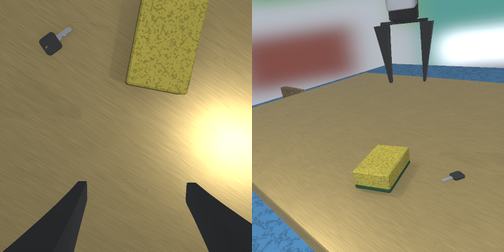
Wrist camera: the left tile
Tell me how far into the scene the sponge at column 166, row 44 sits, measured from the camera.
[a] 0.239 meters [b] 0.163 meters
a
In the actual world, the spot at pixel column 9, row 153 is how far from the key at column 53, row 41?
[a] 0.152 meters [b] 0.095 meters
a
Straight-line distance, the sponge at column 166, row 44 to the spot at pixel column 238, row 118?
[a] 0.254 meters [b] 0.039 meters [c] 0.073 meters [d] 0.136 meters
d
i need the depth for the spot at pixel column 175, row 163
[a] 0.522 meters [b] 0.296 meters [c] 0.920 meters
b
